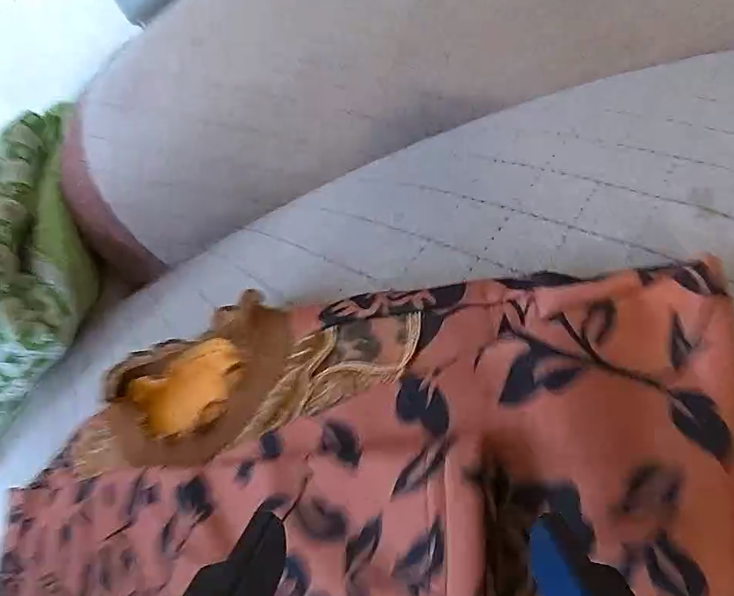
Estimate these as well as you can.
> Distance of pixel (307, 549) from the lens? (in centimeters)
around 15.5 cm
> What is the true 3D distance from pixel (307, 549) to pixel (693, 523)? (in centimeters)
around 13.0 cm
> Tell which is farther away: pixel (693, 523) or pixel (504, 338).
pixel (504, 338)
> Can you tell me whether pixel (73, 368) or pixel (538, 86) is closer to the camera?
pixel (538, 86)
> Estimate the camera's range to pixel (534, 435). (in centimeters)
around 13.6 cm
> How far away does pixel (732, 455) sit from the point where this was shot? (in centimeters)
around 10.1 cm
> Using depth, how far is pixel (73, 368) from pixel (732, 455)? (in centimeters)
around 54.2 cm
